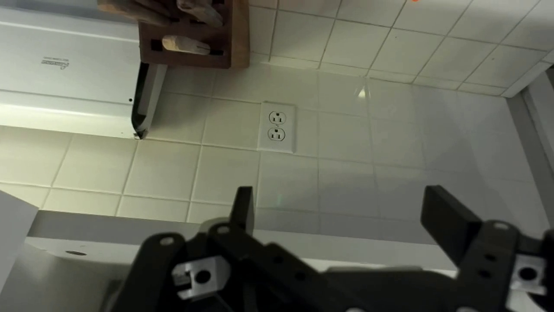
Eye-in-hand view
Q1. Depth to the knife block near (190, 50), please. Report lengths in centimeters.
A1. 31.6 centimeters.

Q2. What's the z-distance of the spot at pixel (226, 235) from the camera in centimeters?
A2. 11.2 centimeters.

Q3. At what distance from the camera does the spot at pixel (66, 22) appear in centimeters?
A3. 49.4 centimeters.

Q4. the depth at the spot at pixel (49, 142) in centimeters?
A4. 54.2 centimeters.

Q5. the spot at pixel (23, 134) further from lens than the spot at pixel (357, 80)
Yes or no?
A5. No.

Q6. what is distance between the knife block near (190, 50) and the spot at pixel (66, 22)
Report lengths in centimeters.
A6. 31.9 centimeters.

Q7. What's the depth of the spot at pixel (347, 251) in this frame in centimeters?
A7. 23.9 centimeters.

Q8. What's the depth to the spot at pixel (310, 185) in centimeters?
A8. 57.8 centimeters.

